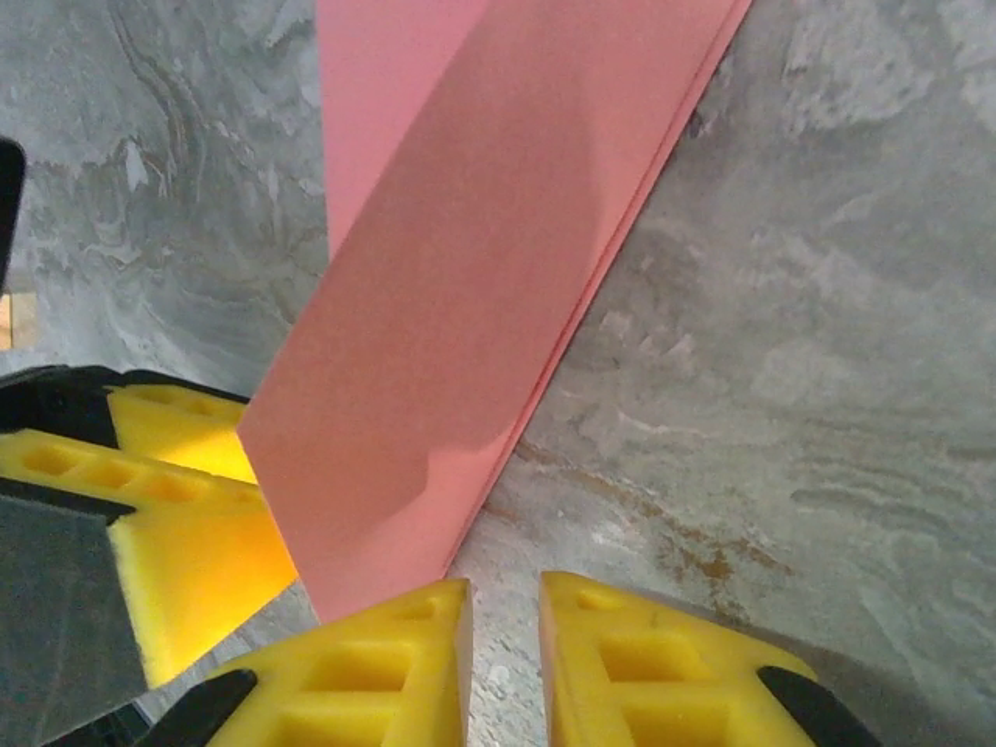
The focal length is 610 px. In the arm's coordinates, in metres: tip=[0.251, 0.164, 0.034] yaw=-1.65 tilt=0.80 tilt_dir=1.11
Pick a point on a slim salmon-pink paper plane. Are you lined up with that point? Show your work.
Slim salmon-pink paper plane: pixel (503, 133)
Spot straight below the gripper: (588, 556)
Gap right in the picture ≈ -0.011 m
Gap up in the picture ≈ 0.072 m
Picture right, in the arm's axes = (cos(yaw), sin(yaw)) = (cos(-1.65), sin(-1.65)) = (-0.079, -0.997)
Picture up, in the arm's axes = (-sin(yaw), cos(yaw)) = (0.997, -0.079)
Move = gap right × picture right + gap up × picture up = -0.011 × (-0.079, -0.997) + 0.072 × (0.997, -0.079) = (0.073, 0.005) m
New position = tip + move = (0.251, 0.164) + (0.073, 0.005) = (0.324, 0.169) m
Length of the move = √(0.073² + 0.005²) = 0.073 m
Lined up (within 0.02 m)? 0.073 ≥ 0.02, so no
